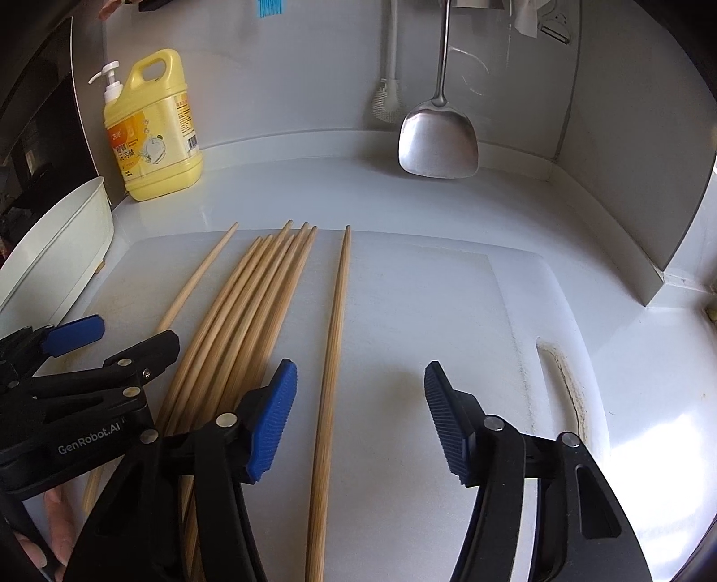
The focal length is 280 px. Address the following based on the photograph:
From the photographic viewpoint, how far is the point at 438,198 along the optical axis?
10.35 inches

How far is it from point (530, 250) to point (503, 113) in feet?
0.787

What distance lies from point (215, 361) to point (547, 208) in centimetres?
37.4

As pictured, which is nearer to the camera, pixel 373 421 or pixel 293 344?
pixel 373 421

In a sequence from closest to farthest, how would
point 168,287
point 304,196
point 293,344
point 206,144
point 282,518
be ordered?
1. point 282,518
2. point 293,344
3. point 168,287
4. point 304,196
5. point 206,144

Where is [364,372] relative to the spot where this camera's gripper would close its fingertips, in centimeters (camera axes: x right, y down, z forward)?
(0.1, -0.4, 0.0)

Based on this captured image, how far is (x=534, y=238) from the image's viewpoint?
0.735ft

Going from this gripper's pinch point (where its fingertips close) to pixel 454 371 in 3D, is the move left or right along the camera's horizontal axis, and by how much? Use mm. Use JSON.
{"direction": "right", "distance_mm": 46}

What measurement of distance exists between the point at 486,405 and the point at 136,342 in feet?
0.689

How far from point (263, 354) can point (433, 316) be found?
93 mm

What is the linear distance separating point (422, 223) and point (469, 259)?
0.210 ft

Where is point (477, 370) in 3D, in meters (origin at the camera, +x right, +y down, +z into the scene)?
(0.060, 0.033, 0.130)

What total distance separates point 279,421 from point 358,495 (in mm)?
45

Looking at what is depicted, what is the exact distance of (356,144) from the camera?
332 mm

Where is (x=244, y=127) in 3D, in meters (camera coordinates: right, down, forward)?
(-0.169, -0.260, 0.315)

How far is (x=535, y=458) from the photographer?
0.202 feet

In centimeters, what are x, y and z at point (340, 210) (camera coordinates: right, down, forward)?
(-1.8, -8.7, 24.2)

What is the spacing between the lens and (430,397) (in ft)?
0.354

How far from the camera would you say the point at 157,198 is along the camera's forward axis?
0.304 metres

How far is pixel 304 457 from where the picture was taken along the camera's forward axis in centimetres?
10.2

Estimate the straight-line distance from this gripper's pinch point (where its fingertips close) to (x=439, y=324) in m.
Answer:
0.053

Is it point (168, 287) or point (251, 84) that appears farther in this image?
point (251, 84)

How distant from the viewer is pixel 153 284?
0.560 feet

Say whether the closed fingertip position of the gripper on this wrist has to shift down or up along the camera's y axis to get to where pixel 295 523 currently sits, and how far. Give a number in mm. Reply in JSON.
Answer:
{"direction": "down", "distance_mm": 51}

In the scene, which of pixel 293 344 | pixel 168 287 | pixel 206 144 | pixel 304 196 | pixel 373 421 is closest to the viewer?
pixel 373 421

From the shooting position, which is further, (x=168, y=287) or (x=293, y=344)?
(x=168, y=287)

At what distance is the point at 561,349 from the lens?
136 millimetres
